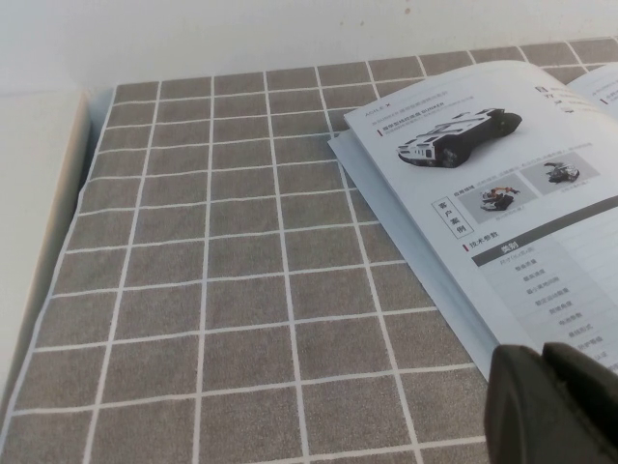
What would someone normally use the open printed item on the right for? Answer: It is normally used for reading information and looking at pictures.
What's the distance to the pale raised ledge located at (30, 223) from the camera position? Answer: approximately 16.6 inches
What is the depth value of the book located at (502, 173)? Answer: approximately 15.2 inches
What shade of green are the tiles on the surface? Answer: Grey
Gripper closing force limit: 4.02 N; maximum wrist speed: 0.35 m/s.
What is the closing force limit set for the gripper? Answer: The gripper's closing force limit is 4.02 N.
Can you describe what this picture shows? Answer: An open printed publication lies on a tiled surface with pale raised borders, and a dark gripper part shows in the bottom right corner.
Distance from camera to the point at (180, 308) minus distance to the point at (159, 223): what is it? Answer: approximately -2.5 inches
